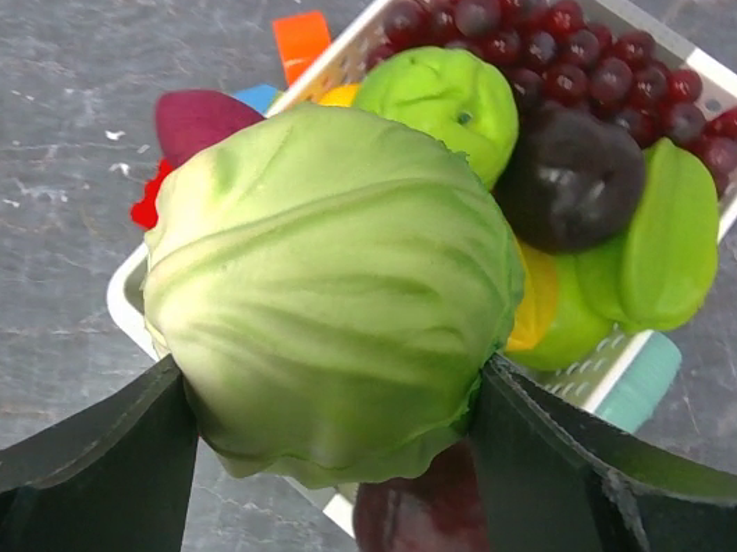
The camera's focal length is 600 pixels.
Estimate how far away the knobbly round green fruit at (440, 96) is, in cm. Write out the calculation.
Actual size ≈ 5.9 cm
Opposite edges: (384, 62), (514, 142)
Size in the image = √((514 - 384)² + (142 - 62)²) = 153 px
Distance = focal length × actual size / size in the image = 600 × 5.9 / 153 = 23.1 cm
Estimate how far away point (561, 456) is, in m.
0.083
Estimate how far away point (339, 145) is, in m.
0.122
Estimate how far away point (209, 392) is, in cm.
11.9
